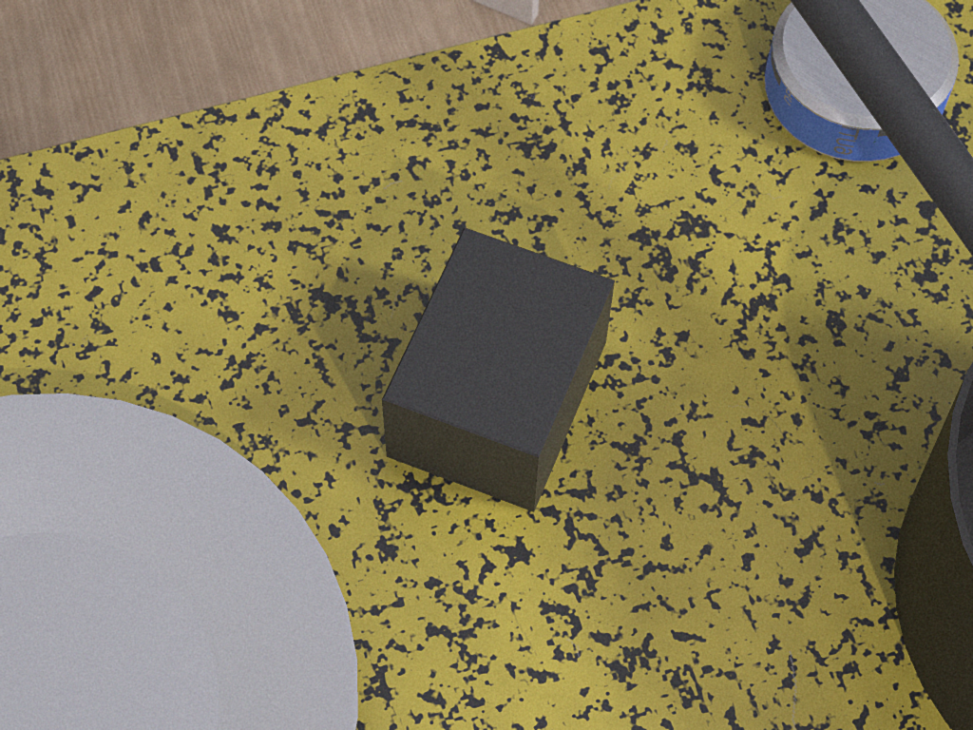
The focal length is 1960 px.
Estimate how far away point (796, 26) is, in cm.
89.8
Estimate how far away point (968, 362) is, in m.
0.859
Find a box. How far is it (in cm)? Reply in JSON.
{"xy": [497, 368], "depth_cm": 79.1}
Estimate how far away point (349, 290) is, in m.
0.872
